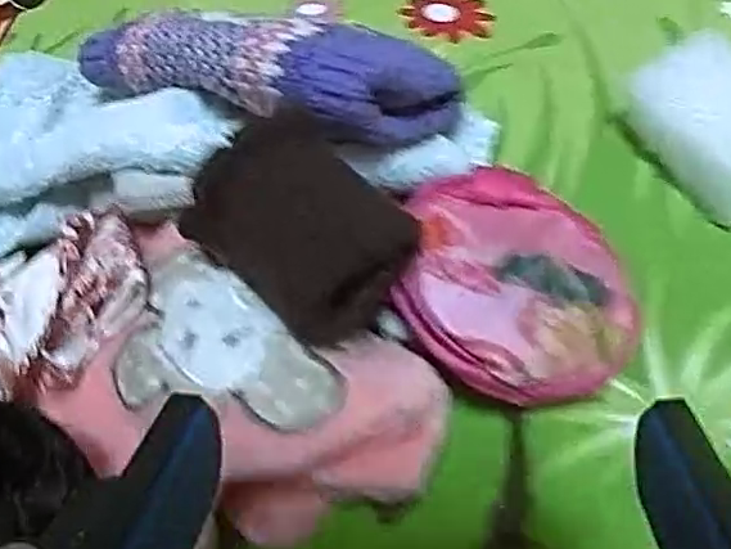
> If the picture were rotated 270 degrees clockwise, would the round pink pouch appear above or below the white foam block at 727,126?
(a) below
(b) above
a
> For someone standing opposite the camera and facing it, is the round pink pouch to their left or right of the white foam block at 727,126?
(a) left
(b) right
b
